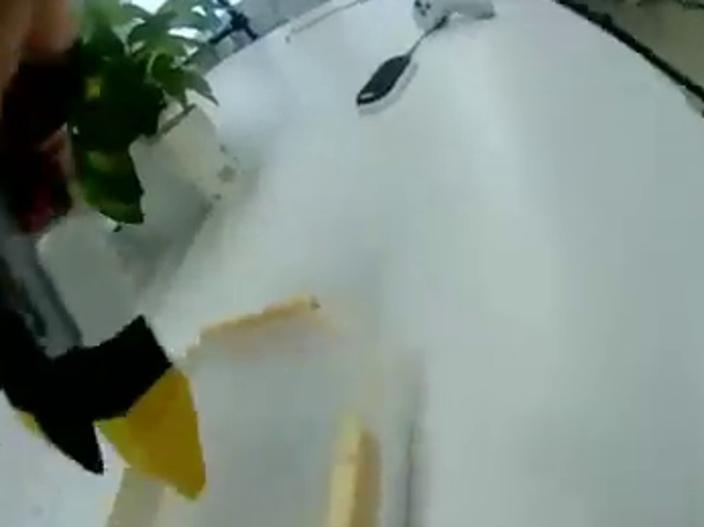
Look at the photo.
The camera's distance to the potted plant at (123,82) comes out to 371 millimeters.
The actual distance between the potted plant at (123,82) and the point at (338,23) is close to 753 millimeters.
The range from the camera to the point at (611,279) is 202 millimeters.
The point at (232,98) and the point at (646,440) differ in depth, and the closer of them is the point at (646,440).
From the lens, the point at (72,226) is about 84 millimeters away.
The image puts the point at (338,23) at a depth of 965 millimeters.
Along the camera's viewing axis, the point at (468,505) is 160 millimeters out.
Between the point at (232,98) and the point at (656,422), the distance is 975 millimeters.
